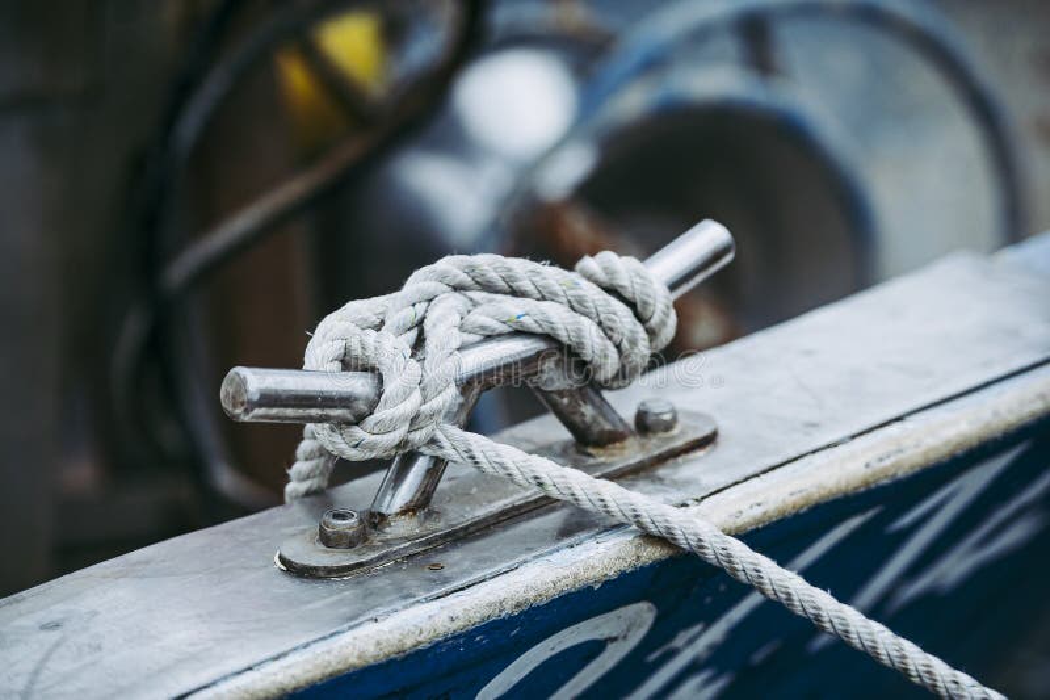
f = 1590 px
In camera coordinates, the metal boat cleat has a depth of 0.666m.
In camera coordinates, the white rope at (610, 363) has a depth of 0.662m.
